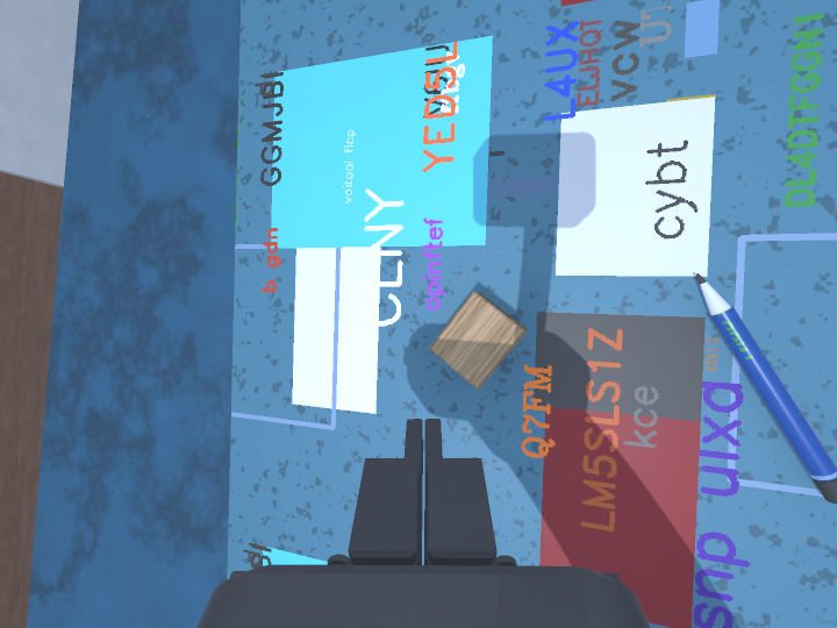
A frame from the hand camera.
Is the block @ (478, 339) on the gripper's line, within 1 cm? -> No.
What is the current distance between the fingertips and the pen @ (772, 392)? Tell me briefly. -> Approximately 17.2 cm.
Sideways adjustment for the point at (719, 549)? Tell me briefly. -> About 15.2 cm right, I think.
In gripper-forward terms, how far away is the block @ (478, 339) from the tips? Tell me briefly. -> Around 7.6 cm forward.
What is the separation between the fingertips and the point at (180, 54)? Answer in a sentence. -> The point at (180, 54) is 34.8 cm away.
how far to the point at (181, 44) from gripper tips in each direction
Answer in a sentence. -> Move 19.0 cm left, 15.4 cm up and 25.4 cm forward.
find the forward offset of the point at (719, 549) from the fingertips along the approach axis
Tell me briefly. -> 2.6 cm along the approach axis.
